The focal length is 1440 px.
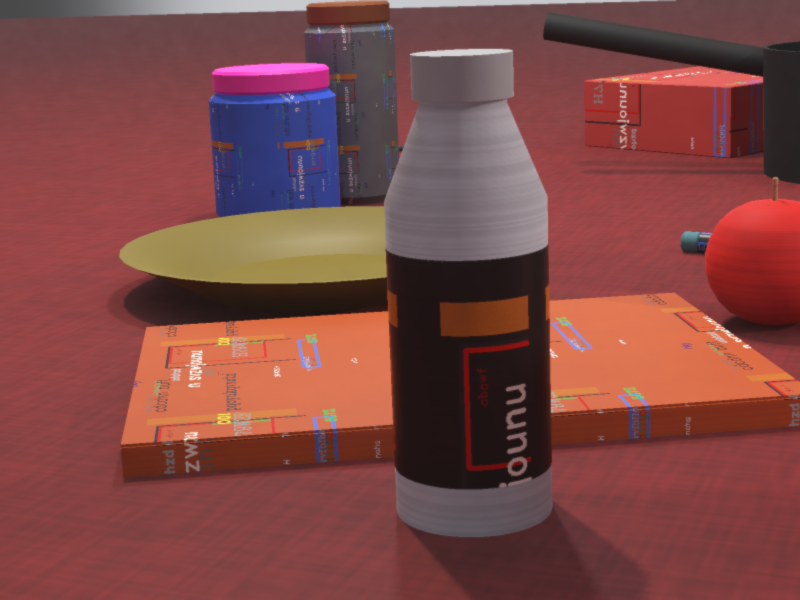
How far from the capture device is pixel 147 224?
985 millimetres

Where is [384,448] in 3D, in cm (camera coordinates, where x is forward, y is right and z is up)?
(50.0, -0.5, -5.2)

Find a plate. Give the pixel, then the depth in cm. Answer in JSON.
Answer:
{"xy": [274, 259], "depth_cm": 82.9}

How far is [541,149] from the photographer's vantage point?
4.240 ft

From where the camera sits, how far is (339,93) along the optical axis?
3.317 ft

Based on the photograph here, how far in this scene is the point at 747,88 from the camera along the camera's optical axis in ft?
3.908

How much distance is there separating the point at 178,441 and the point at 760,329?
28.8 cm

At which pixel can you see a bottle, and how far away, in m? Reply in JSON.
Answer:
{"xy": [468, 306], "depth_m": 0.412}

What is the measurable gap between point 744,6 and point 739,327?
397.3cm

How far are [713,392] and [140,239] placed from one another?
0.382 m

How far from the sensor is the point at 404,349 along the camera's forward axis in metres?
0.425

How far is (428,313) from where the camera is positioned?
41.6cm

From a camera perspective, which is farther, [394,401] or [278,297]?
[278,297]

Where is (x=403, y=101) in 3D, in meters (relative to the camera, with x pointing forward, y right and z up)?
(1.795, 0.004, 0.247)

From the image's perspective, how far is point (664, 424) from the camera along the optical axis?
0.510m

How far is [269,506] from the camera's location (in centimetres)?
45.9

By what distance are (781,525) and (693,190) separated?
2.079 feet

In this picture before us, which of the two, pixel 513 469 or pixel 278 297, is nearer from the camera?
pixel 513 469

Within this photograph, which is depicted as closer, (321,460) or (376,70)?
(321,460)
